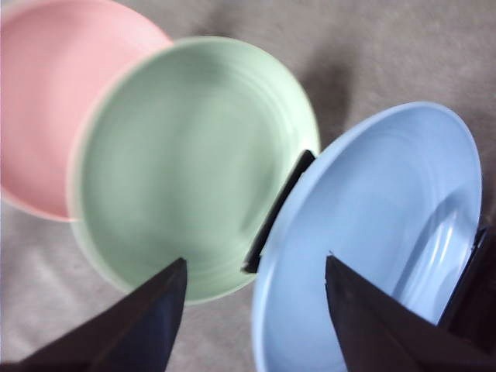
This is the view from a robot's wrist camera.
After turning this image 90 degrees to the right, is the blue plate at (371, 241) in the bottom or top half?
bottom
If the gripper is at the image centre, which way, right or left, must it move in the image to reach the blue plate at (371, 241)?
right
